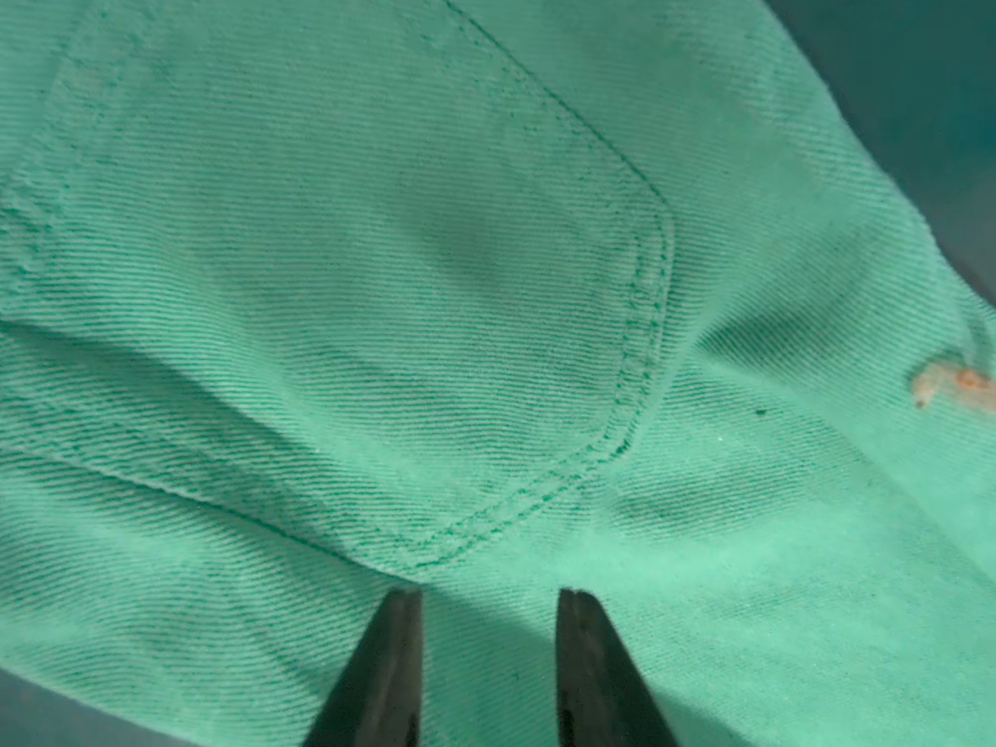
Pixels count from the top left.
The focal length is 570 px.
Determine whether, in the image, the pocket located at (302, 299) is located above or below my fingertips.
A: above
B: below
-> A: above
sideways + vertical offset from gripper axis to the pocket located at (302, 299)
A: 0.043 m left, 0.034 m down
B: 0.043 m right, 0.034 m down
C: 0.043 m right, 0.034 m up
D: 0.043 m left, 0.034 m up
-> D: 0.043 m left, 0.034 m up
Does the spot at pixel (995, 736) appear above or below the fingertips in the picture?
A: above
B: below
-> B: below
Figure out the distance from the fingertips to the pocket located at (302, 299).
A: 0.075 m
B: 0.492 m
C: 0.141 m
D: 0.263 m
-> A: 0.075 m
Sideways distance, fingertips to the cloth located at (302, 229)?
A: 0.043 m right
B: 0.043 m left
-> B: 0.043 m left
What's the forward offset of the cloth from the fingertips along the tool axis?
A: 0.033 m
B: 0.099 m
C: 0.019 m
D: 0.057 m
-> D: 0.057 m
